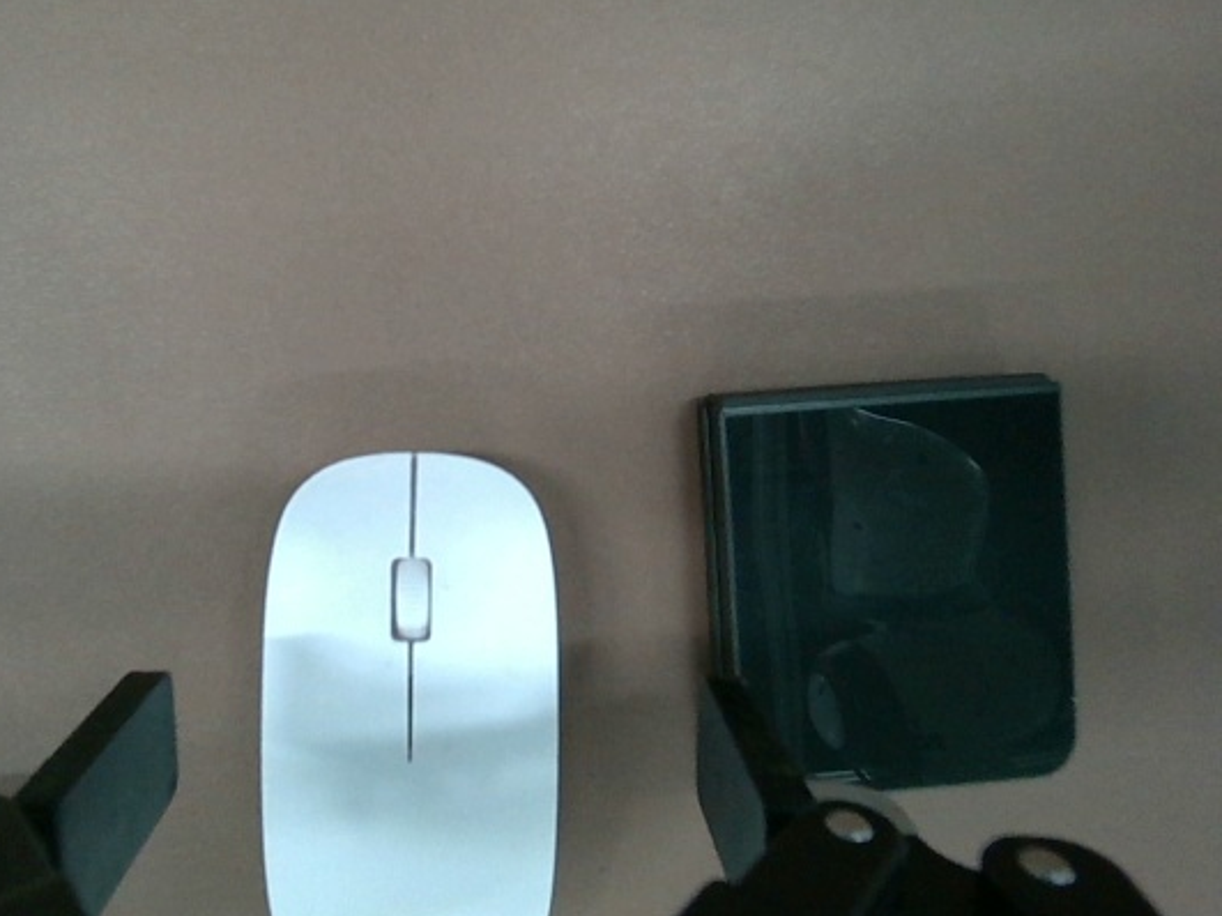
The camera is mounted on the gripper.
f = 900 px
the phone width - 7 cm
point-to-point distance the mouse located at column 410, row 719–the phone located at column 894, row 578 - 10 cm
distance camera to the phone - 18 cm
